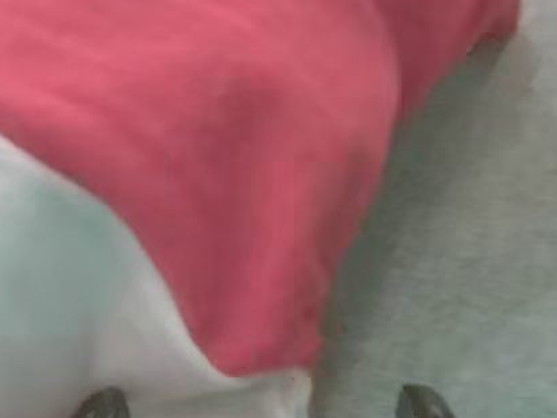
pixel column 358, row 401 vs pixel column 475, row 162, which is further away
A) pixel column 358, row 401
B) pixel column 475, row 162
B) pixel column 475, row 162
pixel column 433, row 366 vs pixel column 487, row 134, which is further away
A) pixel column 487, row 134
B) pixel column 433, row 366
A) pixel column 487, row 134
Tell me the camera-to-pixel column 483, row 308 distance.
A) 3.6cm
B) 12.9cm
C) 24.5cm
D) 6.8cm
B) 12.9cm
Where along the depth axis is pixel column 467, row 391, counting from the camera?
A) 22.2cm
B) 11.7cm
B) 11.7cm
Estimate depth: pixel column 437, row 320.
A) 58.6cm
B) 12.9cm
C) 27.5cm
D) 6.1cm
B) 12.9cm
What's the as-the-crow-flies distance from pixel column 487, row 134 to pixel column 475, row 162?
1.0cm
